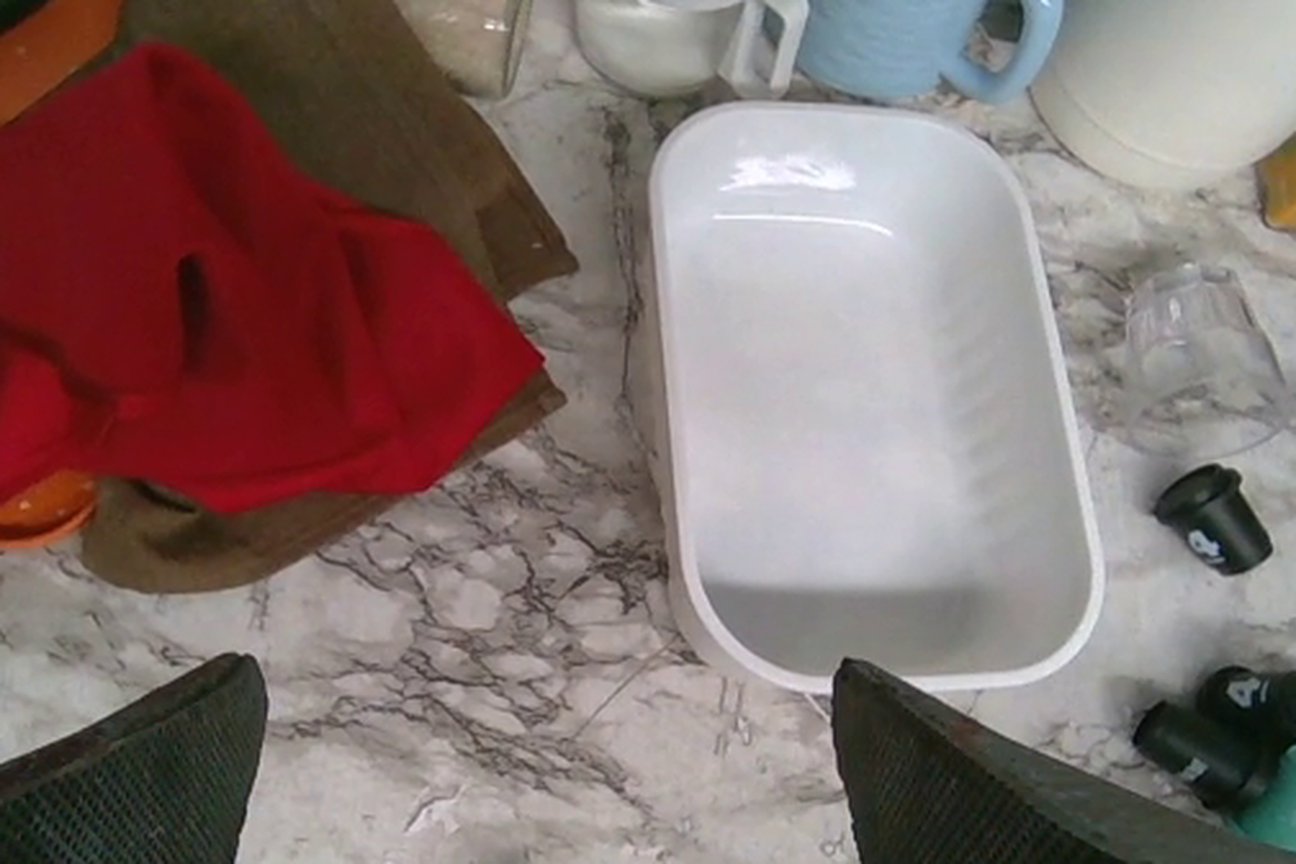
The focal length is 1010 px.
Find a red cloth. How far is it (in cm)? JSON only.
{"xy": [181, 315], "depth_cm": 27.5}
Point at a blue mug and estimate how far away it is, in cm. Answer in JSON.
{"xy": [901, 1], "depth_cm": 44.3}
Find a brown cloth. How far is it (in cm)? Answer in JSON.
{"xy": [289, 14], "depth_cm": 41.3}
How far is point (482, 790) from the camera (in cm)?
38.5
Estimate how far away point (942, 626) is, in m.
0.426
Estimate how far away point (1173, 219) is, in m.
0.509
